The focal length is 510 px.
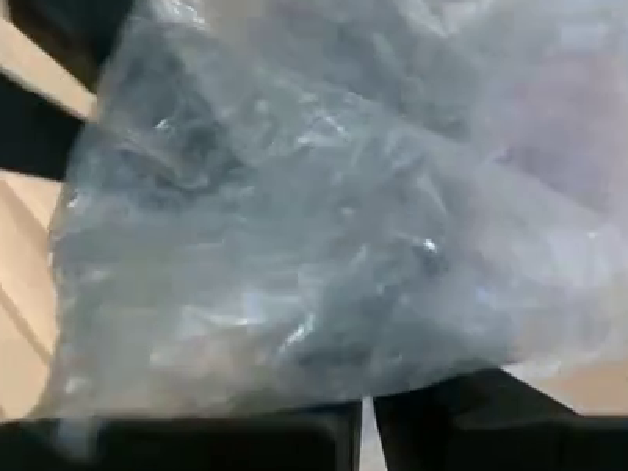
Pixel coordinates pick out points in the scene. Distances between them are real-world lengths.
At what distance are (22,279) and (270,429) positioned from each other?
303 millimetres

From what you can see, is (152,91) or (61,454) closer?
(61,454)

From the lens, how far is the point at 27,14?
3.42 inches

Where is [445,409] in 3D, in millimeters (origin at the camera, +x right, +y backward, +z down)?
(16, -61, 21)

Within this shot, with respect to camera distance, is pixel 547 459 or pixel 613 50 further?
pixel 613 50

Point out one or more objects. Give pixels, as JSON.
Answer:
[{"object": "bubble wrap", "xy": [370, 381]}]

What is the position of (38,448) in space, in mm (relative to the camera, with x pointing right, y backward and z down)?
(-18, -34, 14)

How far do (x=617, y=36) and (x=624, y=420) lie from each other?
19.6cm

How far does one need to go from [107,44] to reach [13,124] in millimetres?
22

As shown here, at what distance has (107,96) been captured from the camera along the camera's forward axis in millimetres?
94

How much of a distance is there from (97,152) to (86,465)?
0.071 meters

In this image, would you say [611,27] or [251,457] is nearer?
[251,457]

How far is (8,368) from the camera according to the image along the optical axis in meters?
0.286

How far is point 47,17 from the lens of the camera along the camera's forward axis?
0.279 feet

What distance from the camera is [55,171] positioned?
0.092m

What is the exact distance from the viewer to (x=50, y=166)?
9.1cm

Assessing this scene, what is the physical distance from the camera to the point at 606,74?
0.604ft

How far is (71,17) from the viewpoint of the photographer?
87mm
